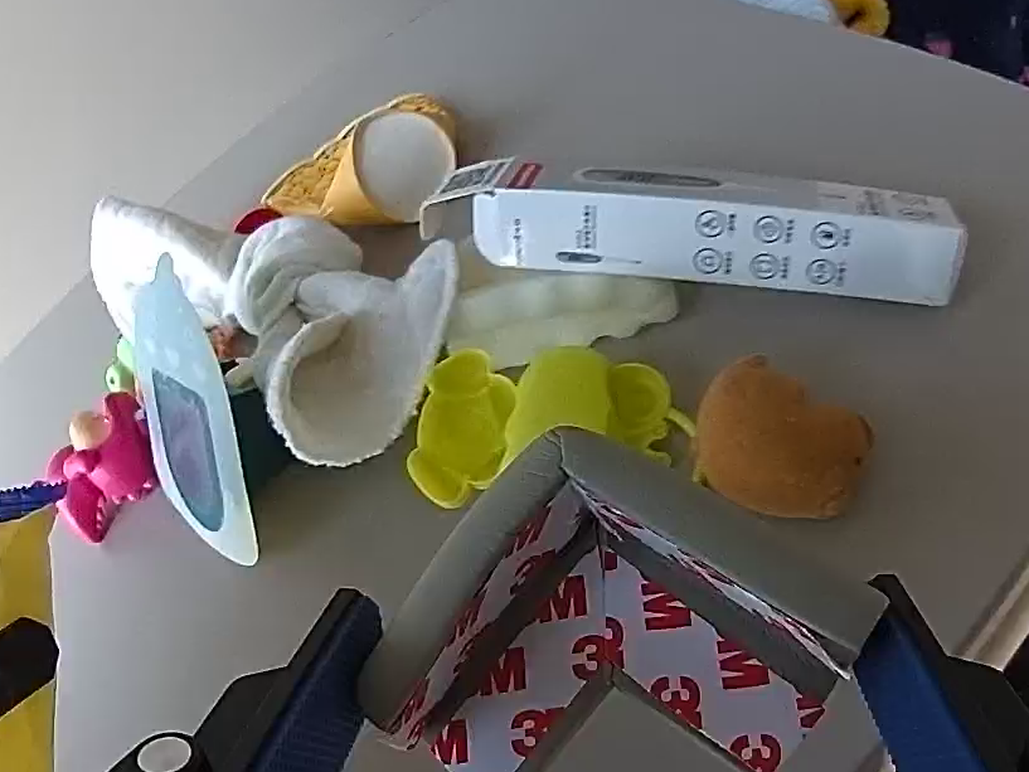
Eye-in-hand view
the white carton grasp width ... 3.3 centimeters
